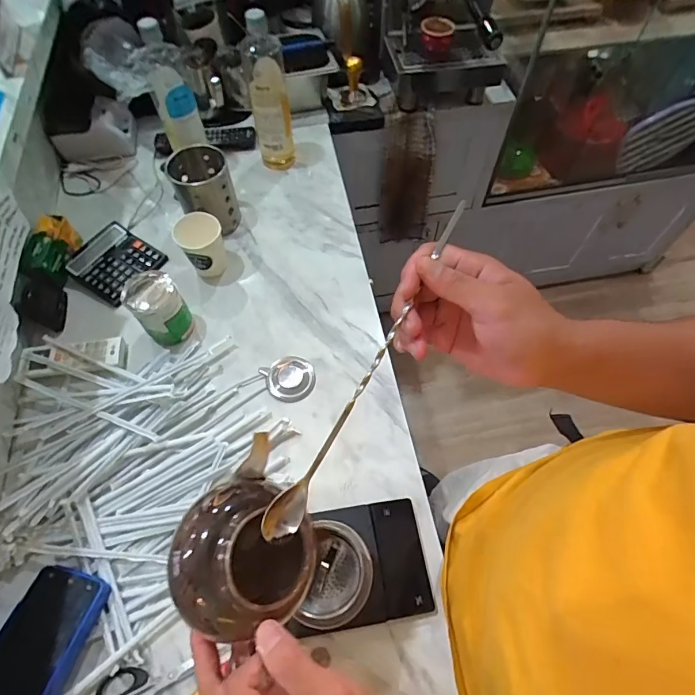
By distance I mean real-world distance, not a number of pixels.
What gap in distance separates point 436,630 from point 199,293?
1.991ft

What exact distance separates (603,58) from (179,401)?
1616 millimetres

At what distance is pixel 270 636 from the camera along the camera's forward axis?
28.2 centimetres

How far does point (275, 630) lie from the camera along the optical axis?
0.284m

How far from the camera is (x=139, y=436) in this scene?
0.605m

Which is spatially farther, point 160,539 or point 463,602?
point 160,539

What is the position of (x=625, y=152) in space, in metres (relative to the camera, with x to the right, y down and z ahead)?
(0.783, -0.550, 1.226)

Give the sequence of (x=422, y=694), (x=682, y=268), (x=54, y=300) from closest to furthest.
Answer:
(x=422, y=694) < (x=54, y=300) < (x=682, y=268)

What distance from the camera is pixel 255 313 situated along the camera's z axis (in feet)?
2.421

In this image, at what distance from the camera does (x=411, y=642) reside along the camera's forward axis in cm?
50.7

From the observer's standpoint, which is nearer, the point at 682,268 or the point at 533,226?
the point at 533,226

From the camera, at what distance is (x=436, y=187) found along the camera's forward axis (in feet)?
3.997

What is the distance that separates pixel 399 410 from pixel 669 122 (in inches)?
47.14

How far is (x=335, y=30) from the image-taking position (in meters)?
1.010

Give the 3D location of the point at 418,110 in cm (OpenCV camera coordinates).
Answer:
(16.6, -55.2, 101.2)

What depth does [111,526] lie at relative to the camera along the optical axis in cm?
55.8

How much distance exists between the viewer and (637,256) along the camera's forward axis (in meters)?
1.656

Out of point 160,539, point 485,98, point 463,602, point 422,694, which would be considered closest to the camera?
point 463,602

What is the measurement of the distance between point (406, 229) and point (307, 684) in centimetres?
122.0

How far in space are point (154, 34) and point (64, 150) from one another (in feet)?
1.155

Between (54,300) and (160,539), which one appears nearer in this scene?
(160,539)

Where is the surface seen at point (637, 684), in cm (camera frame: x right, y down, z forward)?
(12.5, 14.5, 18.7)

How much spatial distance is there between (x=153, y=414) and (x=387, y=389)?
340 millimetres
